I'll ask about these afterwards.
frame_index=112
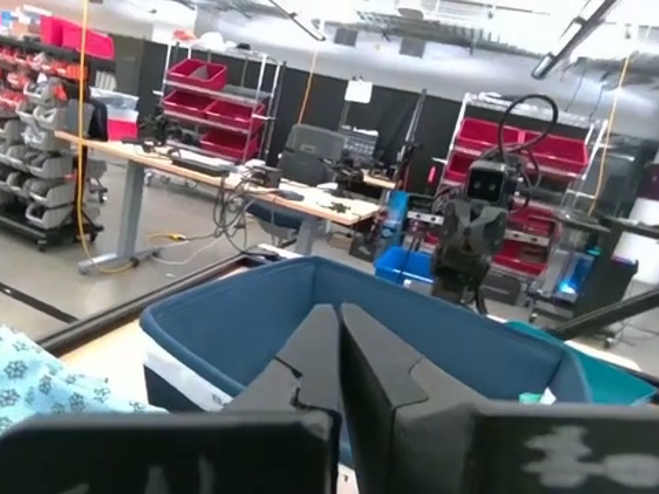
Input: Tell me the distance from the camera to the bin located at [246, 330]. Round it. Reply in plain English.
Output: From the lens, the bin located at [246, 330] is about 0.4 meters away.
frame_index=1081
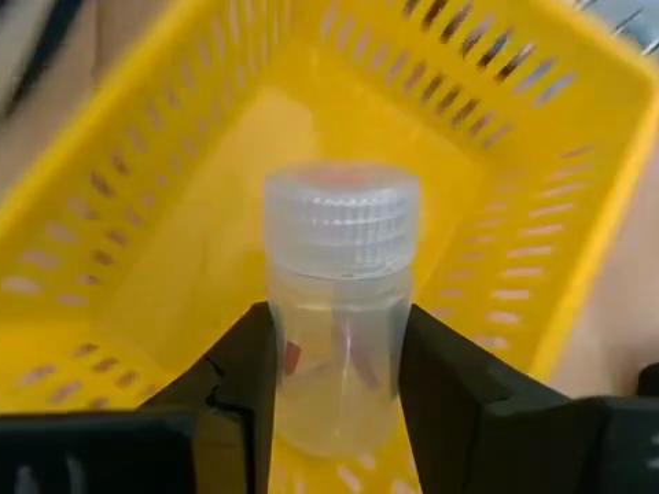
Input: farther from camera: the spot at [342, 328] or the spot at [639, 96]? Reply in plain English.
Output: Comparing how far the spot at [342, 328] and the spot at [639, 96] are from the camera, the farther is the spot at [639, 96].
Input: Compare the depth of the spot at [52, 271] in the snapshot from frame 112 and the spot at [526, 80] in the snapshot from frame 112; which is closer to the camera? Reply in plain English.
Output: The nearer to the camera, of the spot at [52, 271] in the snapshot from frame 112 and the spot at [526, 80] in the snapshot from frame 112, is the spot at [52, 271] in the snapshot from frame 112.
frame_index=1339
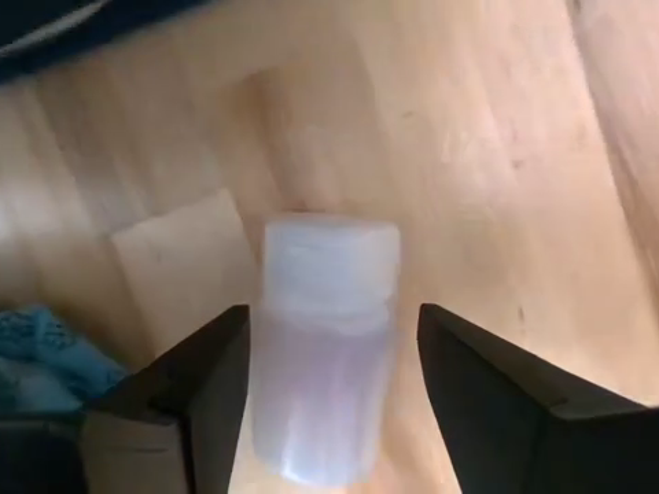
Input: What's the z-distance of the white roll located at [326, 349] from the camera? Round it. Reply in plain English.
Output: The photo places the white roll located at [326, 349] at a depth of 0.1 meters.
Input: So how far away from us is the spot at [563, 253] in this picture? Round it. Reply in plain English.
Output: The camera sees the spot at [563, 253] at a depth of 0.1 meters.
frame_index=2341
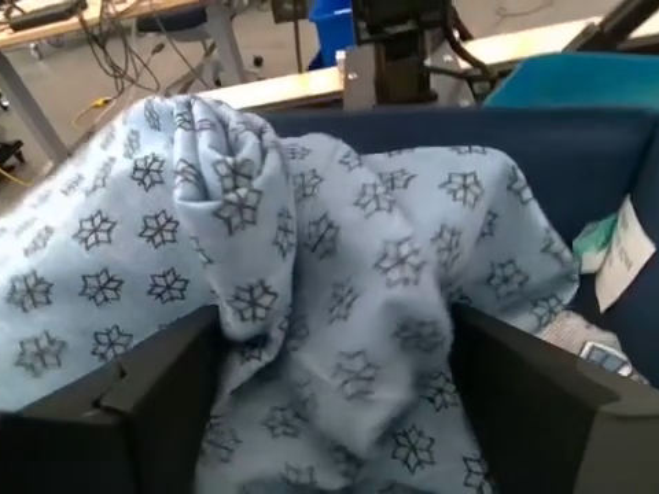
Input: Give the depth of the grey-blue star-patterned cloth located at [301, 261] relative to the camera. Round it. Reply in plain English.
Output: The camera is separated from the grey-blue star-patterned cloth located at [301, 261] by 0.1 meters.
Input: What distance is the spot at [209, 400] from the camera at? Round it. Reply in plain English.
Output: Relative to the camera, the spot at [209, 400] sits at a depth of 0.1 meters.
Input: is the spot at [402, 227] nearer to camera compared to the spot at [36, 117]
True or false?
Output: True.
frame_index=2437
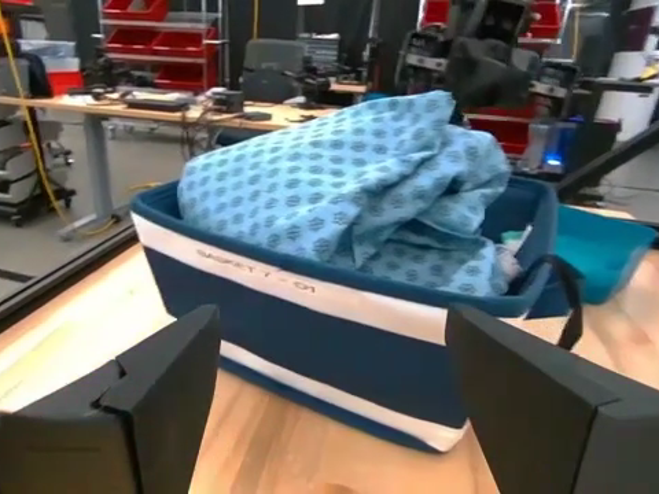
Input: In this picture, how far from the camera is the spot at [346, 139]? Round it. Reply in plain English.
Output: Seen from the camera, the spot at [346, 139] lies at a depth of 0.3 meters.
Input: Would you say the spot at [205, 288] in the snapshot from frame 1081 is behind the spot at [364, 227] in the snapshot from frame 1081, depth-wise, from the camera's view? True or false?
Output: True.
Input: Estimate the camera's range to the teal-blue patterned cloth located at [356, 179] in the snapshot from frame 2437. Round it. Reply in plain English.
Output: The teal-blue patterned cloth located at [356, 179] in the snapshot from frame 2437 appears at a camera distance of 0.3 meters.
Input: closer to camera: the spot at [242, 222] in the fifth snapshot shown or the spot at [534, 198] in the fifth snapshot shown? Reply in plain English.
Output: Of the two, the spot at [242, 222] in the fifth snapshot shown and the spot at [534, 198] in the fifth snapshot shown, the one nearest the camera is the spot at [242, 222] in the fifth snapshot shown.
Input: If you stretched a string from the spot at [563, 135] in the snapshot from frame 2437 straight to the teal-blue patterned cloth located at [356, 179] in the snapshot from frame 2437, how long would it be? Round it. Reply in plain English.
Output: The real-world distance between the spot at [563, 135] in the snapshot from frame 2437 and the teal-blue patterned cloth located at [356, 179] in the snapshot from frame 2437 is approximately 3.7 meters.
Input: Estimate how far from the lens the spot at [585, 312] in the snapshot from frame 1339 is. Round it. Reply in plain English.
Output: Measured from the camera, the spot at [585, 312] in the snapshot from frame 1339 is 0.1 meters away.
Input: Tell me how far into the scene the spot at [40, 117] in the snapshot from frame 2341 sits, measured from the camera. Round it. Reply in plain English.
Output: The camera is separated from the spot at [40, 117] in the snapshot from frame 2341 by 2.1 meters.
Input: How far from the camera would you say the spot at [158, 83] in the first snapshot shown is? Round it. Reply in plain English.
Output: The photo places the spot at [158, 83] in the first snapshot shown at a depth of 4.2 meters.
